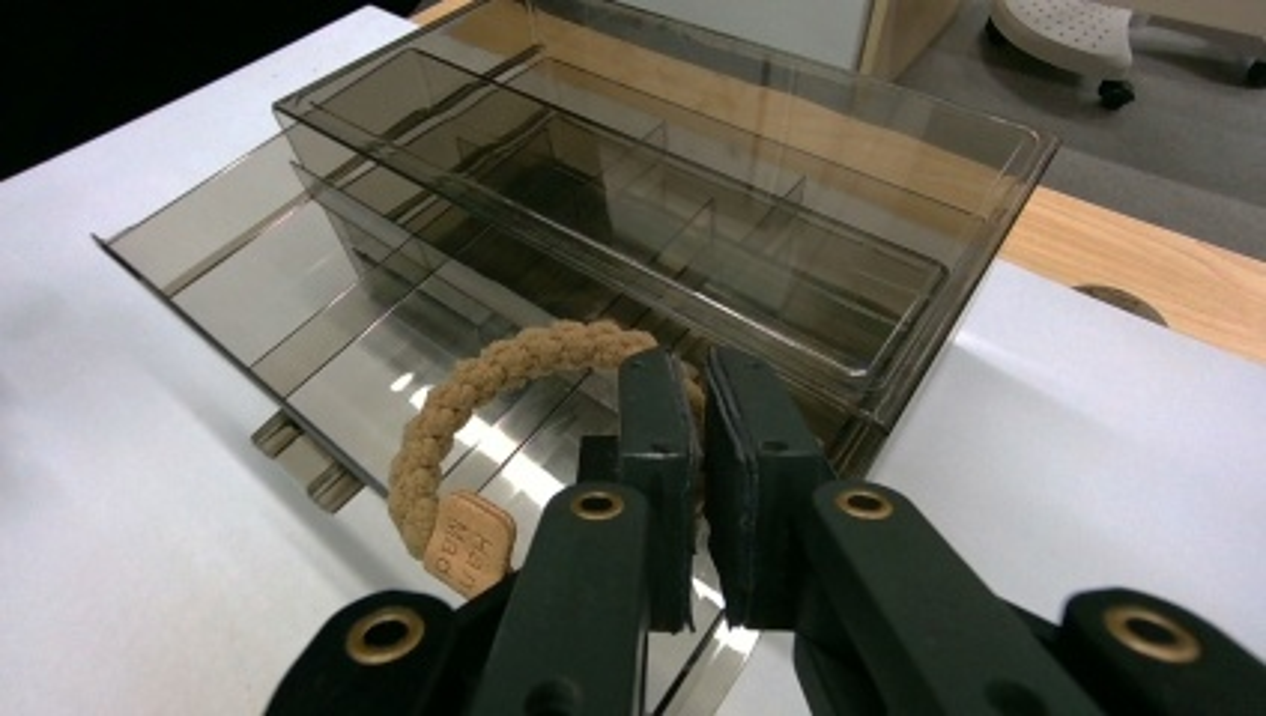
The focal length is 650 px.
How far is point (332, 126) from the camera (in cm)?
22.4
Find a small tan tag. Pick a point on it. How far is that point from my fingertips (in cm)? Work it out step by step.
Where the fingertips would meet: at (683, 395), depth ≈ 11.2 cm
Small tan tag: at (473, 538), depth ≈ 8.8 cm
Ahead = object depth - fingertip depth = 8.8 - 11.2 = -2.4 cm
Right of the fingertips ≈ -3.0 cm
Down from the fingertips ≈ 1.8 cm
Straight-line distance = sqrt(ahead^2 + right^2 + down^2) = sqrt((-2.4)^2 + (-3.0)^2 + 1.8^2) = 4.2 cm
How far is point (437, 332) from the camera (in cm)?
29.8
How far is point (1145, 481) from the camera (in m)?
0.240
